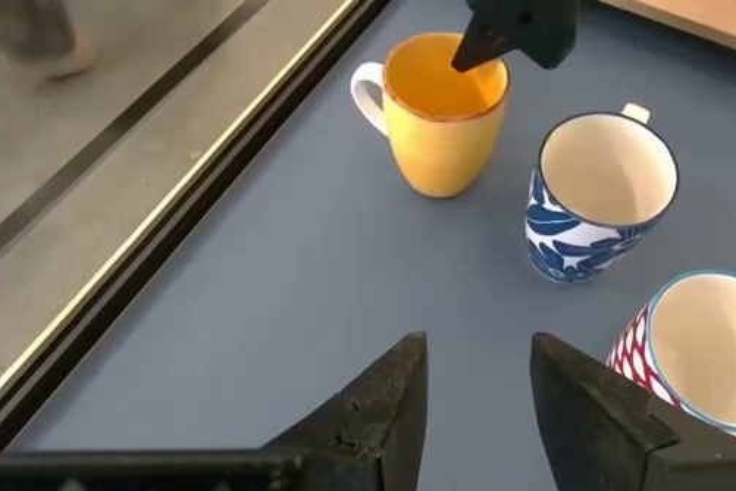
<question>If I tell the robot to shift its gripper leftward in the camera frame, will that help it reach the red-and-white patterned mug @ (713, 346)?</question>
<answer>No</answer>
<question>To get the red-and-white patterned mug @ (713, 346) out of the picture by the longest sideways route, do I slide it left or right?</question>
<answer>Left</answer>
